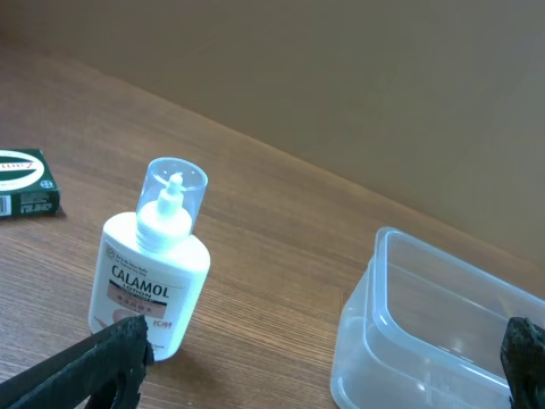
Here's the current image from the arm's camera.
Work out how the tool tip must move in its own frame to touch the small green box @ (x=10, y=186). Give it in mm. Left: 240 mm; down: 37 mm; forward: 182 mm
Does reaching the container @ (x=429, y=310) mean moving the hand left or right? Right
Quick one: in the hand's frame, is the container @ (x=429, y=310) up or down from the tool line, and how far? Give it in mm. Down: 184 mm
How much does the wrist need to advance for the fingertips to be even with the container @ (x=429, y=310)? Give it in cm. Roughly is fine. 21 cm
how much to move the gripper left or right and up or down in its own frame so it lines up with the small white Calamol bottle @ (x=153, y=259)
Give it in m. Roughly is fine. Left: 0.09 m; down: 0.04 m
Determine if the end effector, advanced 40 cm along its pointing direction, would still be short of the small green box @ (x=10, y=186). Nope
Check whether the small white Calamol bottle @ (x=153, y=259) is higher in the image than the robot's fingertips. Yep
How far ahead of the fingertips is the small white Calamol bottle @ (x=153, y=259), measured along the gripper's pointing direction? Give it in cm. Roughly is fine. 9 cm
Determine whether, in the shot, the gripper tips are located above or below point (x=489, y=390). Above
